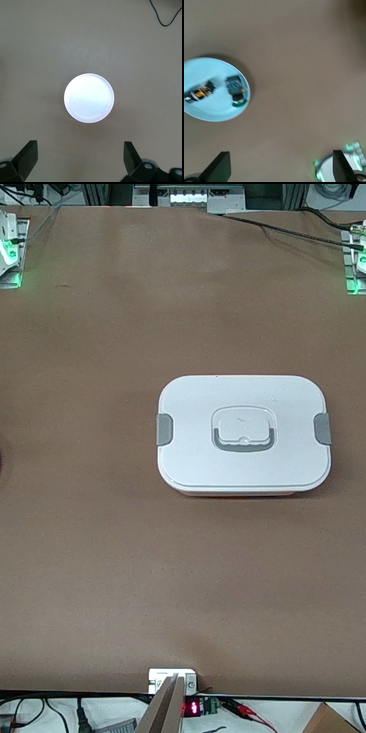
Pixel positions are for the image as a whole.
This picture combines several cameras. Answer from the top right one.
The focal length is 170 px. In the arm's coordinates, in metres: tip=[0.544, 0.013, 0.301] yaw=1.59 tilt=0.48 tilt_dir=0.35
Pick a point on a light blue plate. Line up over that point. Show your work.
Light blue plate: at (211, 112)
Where the gripper would land: (267, 49)
Offset right in the picture: about -0.173 m
Offset up in the picture: about -0.167 m
Picture right, in the arm's axes = (cos(yaw), sin(yaw)) = (cos(1.59), sin(1.59)) = (-0.019, 1.000)
Picture up, in the arm's axes = (-sin(yaw), cos(yaw)) = (-1.000, -0.019)
Move = offset right * picture right + offset up * picture up = -0.173 * (-0.019, 1.000) + (-0.167) * (-1.000, -0.019) = (0.170, -0.170) m
Target = tip + move = (0.544, 0.013) + (0.170, -0.170) = (0.714, -0.157) m
Distance to move = sqrt(0.170^2 + (-0.170)^2) = 0.240 m
Already lined up (within 0.02 m)? 0.240 >= 0.02, so no
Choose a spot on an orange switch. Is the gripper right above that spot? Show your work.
Orange switch: at (199, 93)
Where the gripper would land: (267, 49)
Offset right in the picture: about -0.173 m
Offset up in the picture: about -0.082 m
Picture right, in the arm's axes = (cos(yaw), sin(yaw)) = (cos(1.59), sin(1.59)) = (-0.019, 1.000)
Picture up, in the arm's axes = (-sin(yaw), cos(yaw)) = (-1.000, -0.019)
Move = offset right * picture right + offset up * picture up = -0.173 * (-0.019, 1.000) + (-0.082) * (-1.000, -0.019) = (0.085, -0.171) m
Target = tip + move = (0.544, 0.013) + (0.085, -0.171) = (0.629, -0.158) m
Distance to move = sqrt(0.085^2 + (-0.171)^2) = 0.191 m
Lined up (within 0.02 m)? 0.191 >= 0.02, so no
